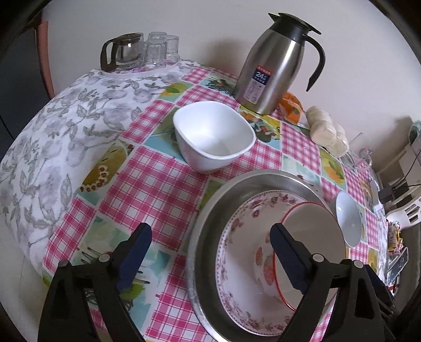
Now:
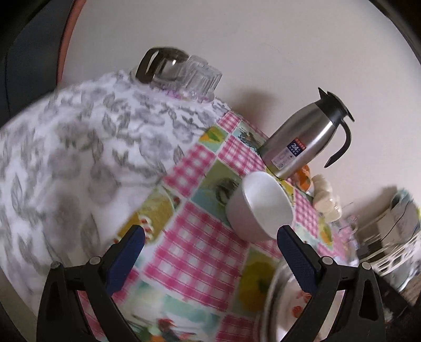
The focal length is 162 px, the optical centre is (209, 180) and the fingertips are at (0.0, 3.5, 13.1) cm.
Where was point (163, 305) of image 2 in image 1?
[112, 238]
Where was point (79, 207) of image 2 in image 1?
[60, 172]
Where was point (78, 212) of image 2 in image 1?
[59, 177]
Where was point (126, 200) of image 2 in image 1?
[91, 157]
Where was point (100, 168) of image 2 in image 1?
[74, 142]
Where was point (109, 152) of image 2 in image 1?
[81, 130]
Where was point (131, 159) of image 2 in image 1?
[96, 128]
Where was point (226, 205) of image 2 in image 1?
[178, 142]
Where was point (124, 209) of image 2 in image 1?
[89, 164]
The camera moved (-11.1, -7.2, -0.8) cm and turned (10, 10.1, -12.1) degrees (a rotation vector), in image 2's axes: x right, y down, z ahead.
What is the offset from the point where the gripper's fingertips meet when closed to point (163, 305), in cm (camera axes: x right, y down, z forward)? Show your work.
Match in image 1: (112, 238)
Lens distortion: too large to triangulate
Depth ≈ 13.7 cm
Right of the camera ≈ -5.3 cm
Down from the camera ≈ 14.1 cm
From the fingertips = (right, down, depth) - fingertips = (-5.3, 14.1, 13.7) - (0.0, 3.5, 13.1) = (-5.3, 10.6, 0.6) cm
Is that point where the fingertips would close? no
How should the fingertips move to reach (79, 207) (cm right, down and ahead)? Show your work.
Match in image 1: (60, 172)
Lens distortion: too large to triangulate
Depth ≈ 14.7 cm
Right of the camera ≈ -15.7 cm
Down from the camera ≈ 3.2 cm
From the fingertips = (right, down, depth) - fingertips = (-15.7, 3.2, 14.7) - (0.0, 3.5, 13.1) = (-15.7, -0.3, 1.6) cm
Is that point where the fingertips would close? no
